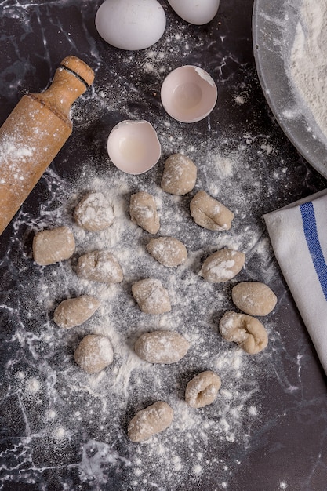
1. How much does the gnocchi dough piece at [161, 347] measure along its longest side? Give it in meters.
around 0.043 m
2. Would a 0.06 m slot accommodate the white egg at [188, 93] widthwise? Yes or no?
yes
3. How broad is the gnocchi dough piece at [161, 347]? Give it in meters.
around 0.025 m
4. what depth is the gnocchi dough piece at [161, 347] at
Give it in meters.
around 0.601 m
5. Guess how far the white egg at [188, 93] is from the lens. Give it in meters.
around 0.605 m
